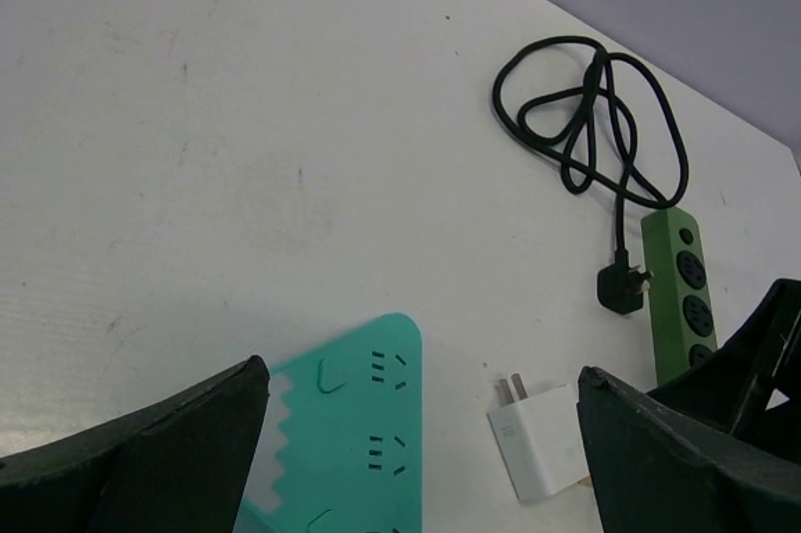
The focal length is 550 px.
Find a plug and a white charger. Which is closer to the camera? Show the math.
Plug: pixel (625, 286), depth: about 42.4 cm
White charger: pixel (537, 436), depth: about 31.1 cm
Compare the depths: 31.1 < 42.4
Closer: white charger
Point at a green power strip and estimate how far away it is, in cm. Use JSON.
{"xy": [683, 325], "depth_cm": 43.5}
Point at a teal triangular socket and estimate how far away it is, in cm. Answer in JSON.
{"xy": [331, 510], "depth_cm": 22.6}
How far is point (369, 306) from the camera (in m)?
0.32
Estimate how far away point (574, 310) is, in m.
0.41
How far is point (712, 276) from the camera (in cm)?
54.3
